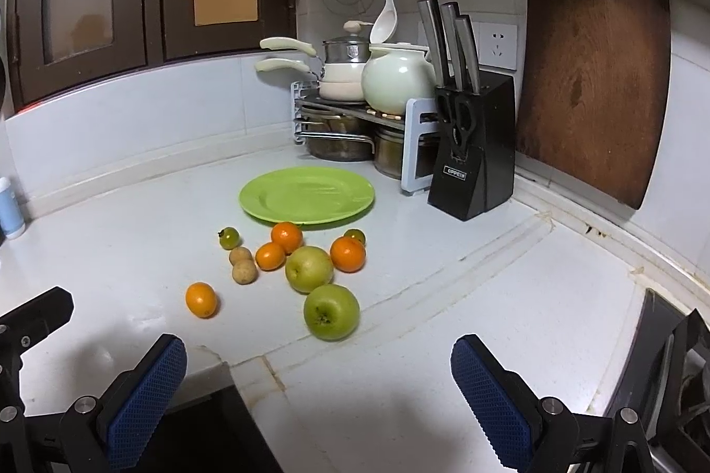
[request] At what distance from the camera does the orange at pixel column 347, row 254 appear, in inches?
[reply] 14.2 in
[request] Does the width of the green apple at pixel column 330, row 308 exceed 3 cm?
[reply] yes
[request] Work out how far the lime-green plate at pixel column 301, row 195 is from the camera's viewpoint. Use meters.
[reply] 0.546 m
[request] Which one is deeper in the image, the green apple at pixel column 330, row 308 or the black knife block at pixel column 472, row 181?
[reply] the black knife block
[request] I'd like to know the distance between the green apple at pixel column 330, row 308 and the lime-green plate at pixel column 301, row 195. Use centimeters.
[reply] 31.0 cm
